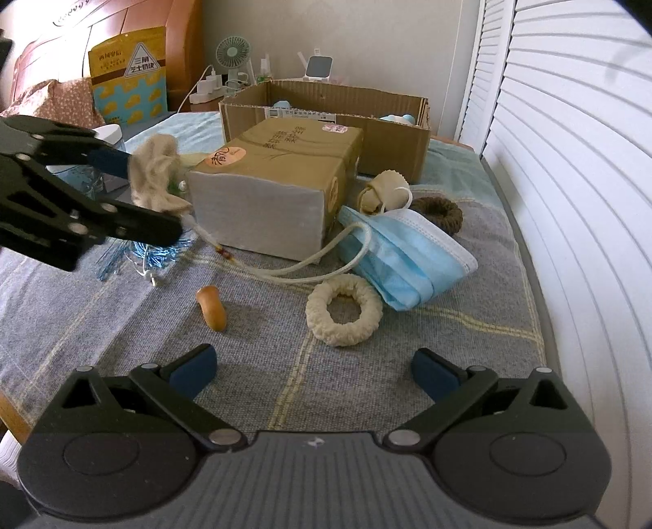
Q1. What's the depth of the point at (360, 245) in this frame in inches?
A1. 6.9 inches

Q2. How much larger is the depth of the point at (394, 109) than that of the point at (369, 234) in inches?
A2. 7.1 inches

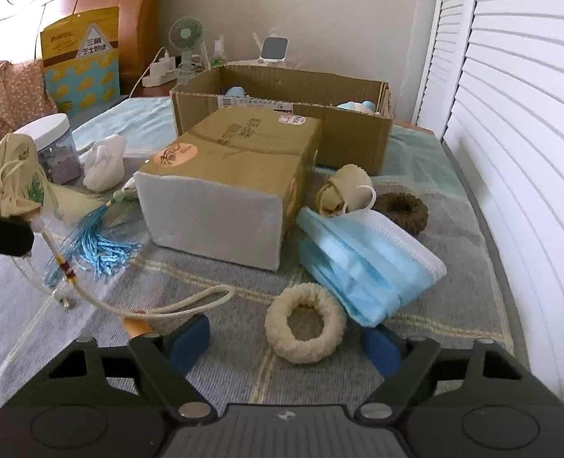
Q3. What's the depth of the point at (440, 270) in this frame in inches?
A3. 5.9 inches

